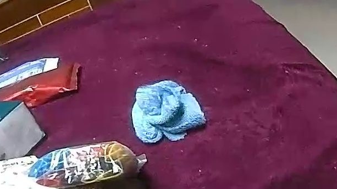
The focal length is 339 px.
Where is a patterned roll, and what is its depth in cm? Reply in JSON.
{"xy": [88, 164], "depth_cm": 17.8}
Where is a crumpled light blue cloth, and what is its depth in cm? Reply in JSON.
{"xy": [165, 109], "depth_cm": 25.6}
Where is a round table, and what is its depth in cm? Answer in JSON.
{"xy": [247, 93], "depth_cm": 28.8}
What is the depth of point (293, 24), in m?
2.013
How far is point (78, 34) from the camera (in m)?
0.623
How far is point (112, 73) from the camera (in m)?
0.429
